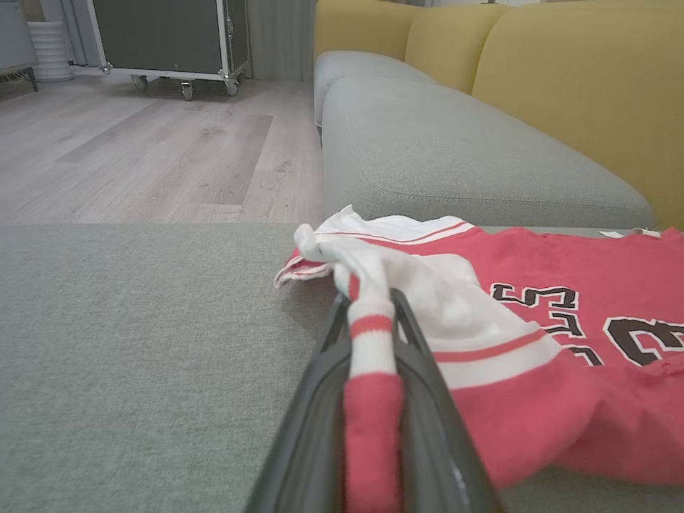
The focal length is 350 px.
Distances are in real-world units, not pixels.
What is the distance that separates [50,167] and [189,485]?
158.2 cm

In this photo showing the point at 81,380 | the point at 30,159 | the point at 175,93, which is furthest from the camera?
the point at 175,93

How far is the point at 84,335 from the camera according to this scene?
19.6 cm

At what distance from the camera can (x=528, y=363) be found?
0.117 m

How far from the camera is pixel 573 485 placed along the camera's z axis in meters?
0.132

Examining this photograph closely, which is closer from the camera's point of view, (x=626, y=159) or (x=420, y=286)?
(x=420, y=286)

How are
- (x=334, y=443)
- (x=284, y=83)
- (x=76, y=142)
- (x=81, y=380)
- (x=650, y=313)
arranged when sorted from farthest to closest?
(x=284, y=83)
(x=76, y=142)
(x=650, y=313)
(x=81, y=380)
(x=334, y=443)

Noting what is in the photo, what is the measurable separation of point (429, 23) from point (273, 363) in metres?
2.276

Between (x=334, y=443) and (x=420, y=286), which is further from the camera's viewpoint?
(x=420, y=286)

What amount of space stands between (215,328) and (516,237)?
24.4 centimetres

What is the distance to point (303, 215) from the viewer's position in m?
1.126

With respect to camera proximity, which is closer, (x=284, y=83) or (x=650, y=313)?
(x=650, y=313)

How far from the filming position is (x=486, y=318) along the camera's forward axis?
4.99 inches

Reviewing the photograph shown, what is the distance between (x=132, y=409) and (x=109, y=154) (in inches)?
62.31

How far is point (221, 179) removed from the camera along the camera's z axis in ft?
4.307

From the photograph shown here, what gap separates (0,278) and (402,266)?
10.99 inches

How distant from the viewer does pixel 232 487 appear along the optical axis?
0.132m

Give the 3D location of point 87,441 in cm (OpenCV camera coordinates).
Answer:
(-10.6, 7.7, 14.5)

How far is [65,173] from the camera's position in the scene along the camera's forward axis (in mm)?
1263

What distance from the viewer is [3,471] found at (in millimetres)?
134

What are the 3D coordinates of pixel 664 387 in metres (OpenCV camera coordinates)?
(0.174, 0.071, 0.167)

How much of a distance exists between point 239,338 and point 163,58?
97.63 inches

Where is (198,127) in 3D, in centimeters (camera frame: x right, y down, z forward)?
(-71.2, -64.0, 180.5)
